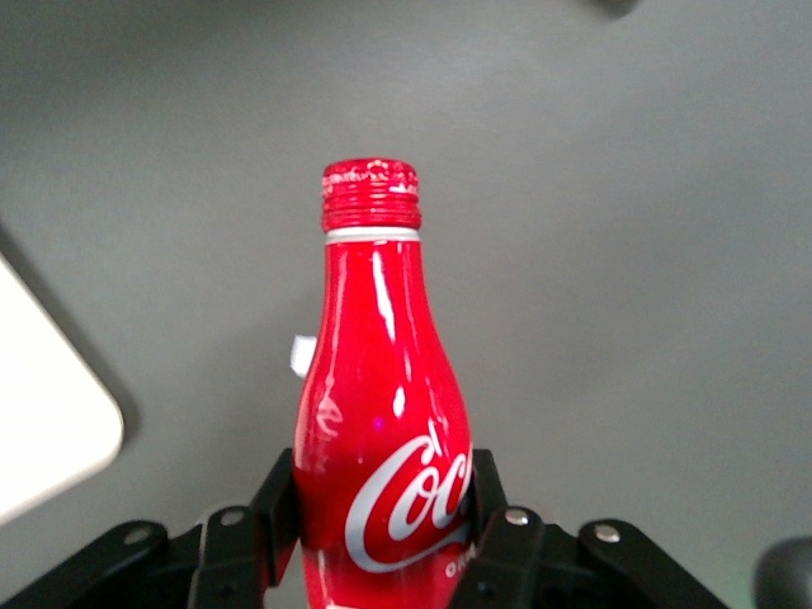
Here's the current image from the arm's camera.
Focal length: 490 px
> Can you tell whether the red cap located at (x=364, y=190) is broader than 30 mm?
No
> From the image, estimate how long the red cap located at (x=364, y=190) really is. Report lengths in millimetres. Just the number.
26
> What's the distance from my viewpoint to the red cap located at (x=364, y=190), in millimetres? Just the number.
128
